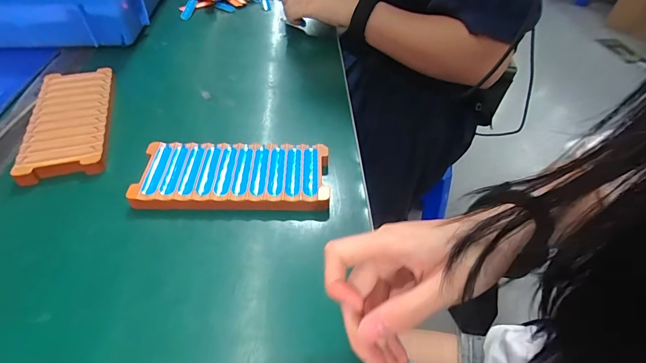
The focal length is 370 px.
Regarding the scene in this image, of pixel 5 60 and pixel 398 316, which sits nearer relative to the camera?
pixel 398 316

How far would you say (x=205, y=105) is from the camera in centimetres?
44.1

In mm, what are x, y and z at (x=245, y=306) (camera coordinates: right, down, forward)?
(-56, 91, 270)

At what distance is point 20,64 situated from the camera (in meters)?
0.495

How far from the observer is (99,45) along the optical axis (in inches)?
20.16

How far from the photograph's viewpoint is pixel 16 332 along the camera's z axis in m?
0.249

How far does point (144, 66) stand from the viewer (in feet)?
1.608

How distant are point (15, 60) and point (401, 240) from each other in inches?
22.90

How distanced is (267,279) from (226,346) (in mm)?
55

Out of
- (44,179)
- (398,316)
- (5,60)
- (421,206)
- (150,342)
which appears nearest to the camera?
(398,316)

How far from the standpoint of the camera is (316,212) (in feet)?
1.089

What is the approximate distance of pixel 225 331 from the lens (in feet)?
0.841

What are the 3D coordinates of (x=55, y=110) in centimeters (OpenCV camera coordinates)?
(-28.9, -7.7, 39.9)

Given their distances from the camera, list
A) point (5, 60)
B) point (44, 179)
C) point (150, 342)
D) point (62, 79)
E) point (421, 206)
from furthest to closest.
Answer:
1. point (421, 206)
2. point (5, 60)
3. point (62, 79)
4. point (44, 179)
5. point (150, 342)

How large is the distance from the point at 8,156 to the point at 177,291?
0.822ft

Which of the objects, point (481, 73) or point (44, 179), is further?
point (481, 73)

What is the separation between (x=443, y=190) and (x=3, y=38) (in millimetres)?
820

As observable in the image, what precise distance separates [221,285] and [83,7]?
41.9cm

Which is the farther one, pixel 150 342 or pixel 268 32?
pixel 268 32

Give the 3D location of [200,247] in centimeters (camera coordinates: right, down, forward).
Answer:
(-9.9, 5.3, 30.0)

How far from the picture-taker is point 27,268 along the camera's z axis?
28.4 cm

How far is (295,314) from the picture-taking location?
26.8cm

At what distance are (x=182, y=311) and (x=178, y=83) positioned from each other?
0.994 feet
